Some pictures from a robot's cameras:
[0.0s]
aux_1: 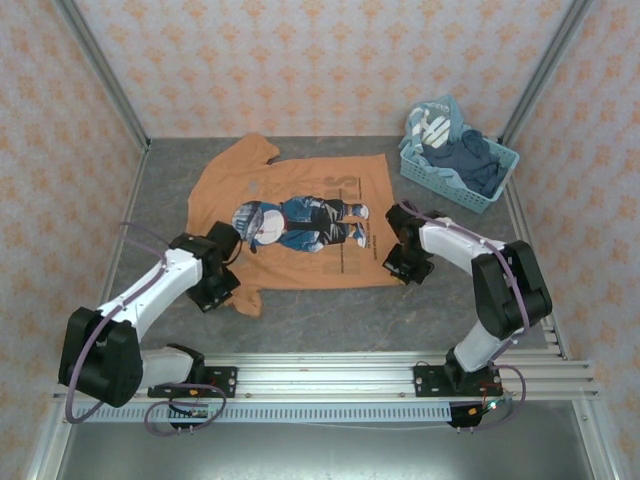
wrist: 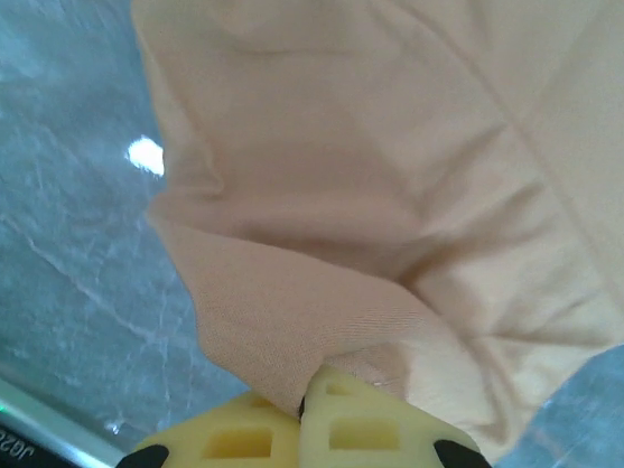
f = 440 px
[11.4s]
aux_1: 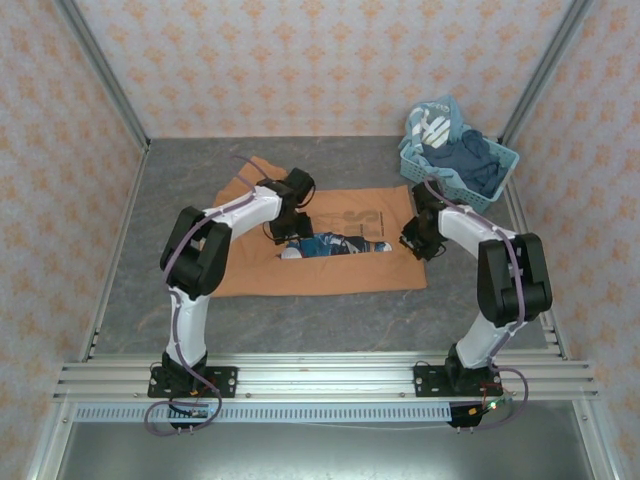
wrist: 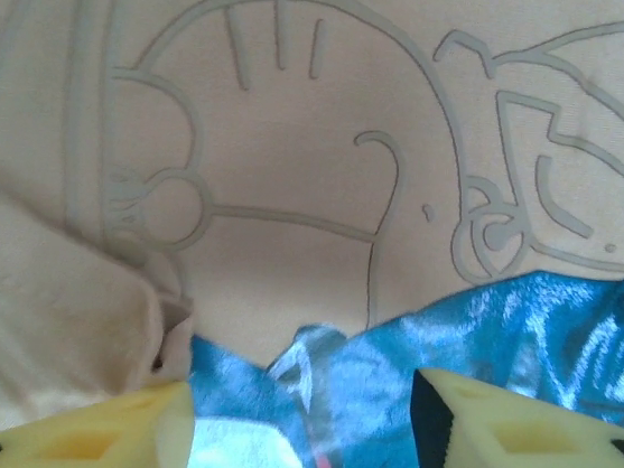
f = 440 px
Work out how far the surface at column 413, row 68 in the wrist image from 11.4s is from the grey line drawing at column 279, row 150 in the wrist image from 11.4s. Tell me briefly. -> Somewhere around 0.032 meters.
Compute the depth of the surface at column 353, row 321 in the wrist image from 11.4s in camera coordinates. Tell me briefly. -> About 0.106 meters from the camera.
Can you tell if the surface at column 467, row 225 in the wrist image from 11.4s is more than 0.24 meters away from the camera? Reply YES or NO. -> NO
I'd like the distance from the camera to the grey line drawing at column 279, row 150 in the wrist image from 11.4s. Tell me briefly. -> Close to 0.090 meters.
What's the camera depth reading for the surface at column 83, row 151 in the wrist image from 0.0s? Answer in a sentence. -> Its depth is about 0.130 meters.
